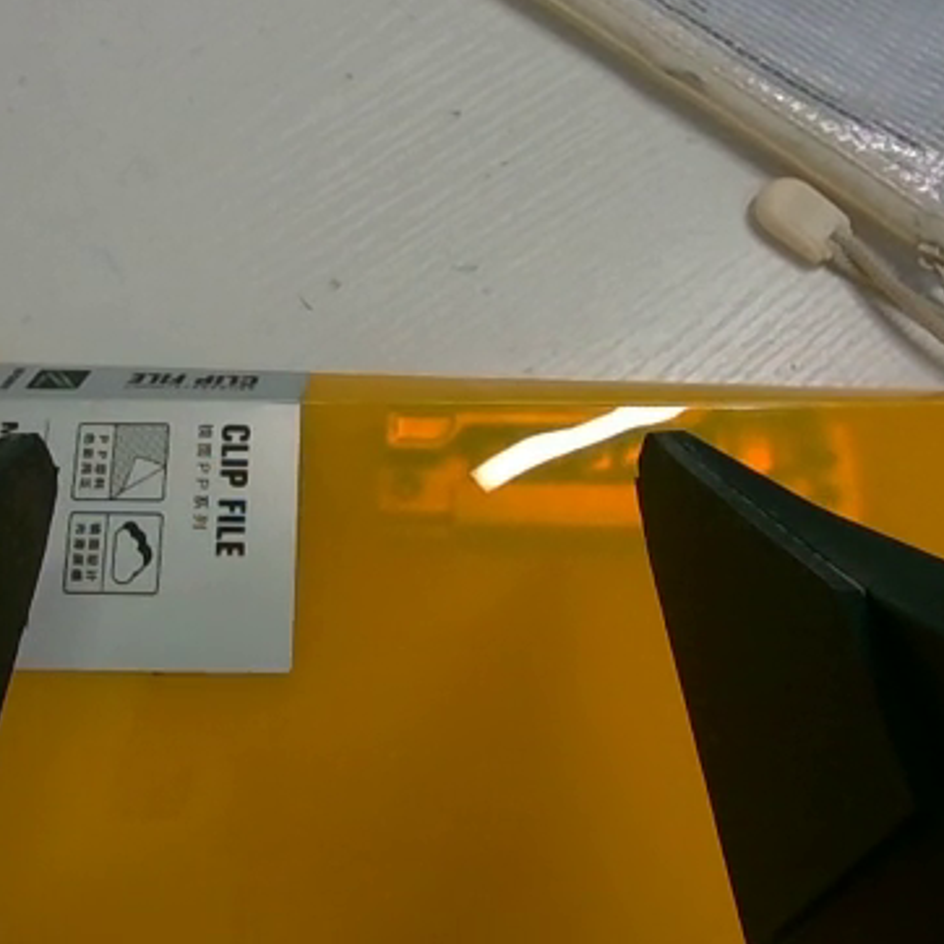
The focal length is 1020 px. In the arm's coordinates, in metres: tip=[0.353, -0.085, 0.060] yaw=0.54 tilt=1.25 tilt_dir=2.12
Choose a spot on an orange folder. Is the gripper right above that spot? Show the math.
Orange folder: at (582, 773)
Going straight down, the gripper lands at: (359, 529)
Offset right in the picture ~ 0.043 m
Offset up in the picture ~ -0.045 m
Picture right, in the arm's axes = (cos(yaw), sin(yaw)) = (cos(0.54), sin(0.54)) = (0.858, 0.514)
Picture up, in the arm's axes = (-sin(yaw), cos(yaw)) = (-0.514, 0.858)
Move = offset right * picture right + offset up * picture up = 0.043 * (0.858, 0.514) + (-0.045) * (-0.514, 0.858) = (0.060, -0.017) m
New position = tip + move = (0.353, -0.085) + (0.060, -0.017) = (0.413, -0.102) m
Distance to move = sqrt(0.060**2 + (-0.017)**2) = 0.062 m
Lined up (within 0.02 m)? 0.062 >= 0.02, so no
